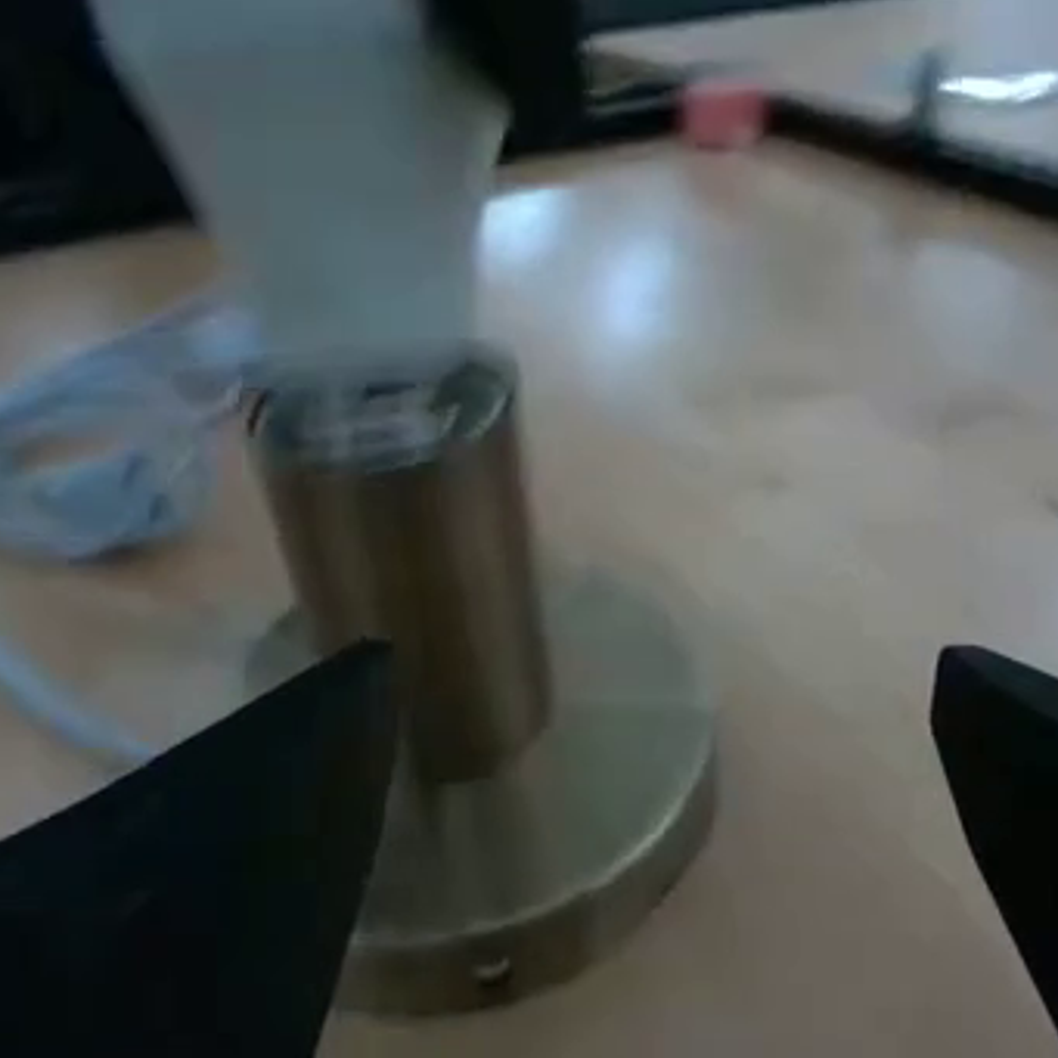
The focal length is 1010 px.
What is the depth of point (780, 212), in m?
0.473
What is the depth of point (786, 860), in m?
0.169
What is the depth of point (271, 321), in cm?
14.5
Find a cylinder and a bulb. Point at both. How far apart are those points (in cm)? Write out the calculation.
Cylinder: pixel (389, 454), depth ~ 14.0 cm
Bulb: pixel (327, 122), depth ~ 13.1 cm
Gap across the image ~ 4.3 cm
Depth gap = 14.0 - 13.1 = 0.9 cm
Total distance = sqrt(gap across the image**2 + depth gap**2) = sqrt(4.3**2 + 0.9**2) = 4.4 cm
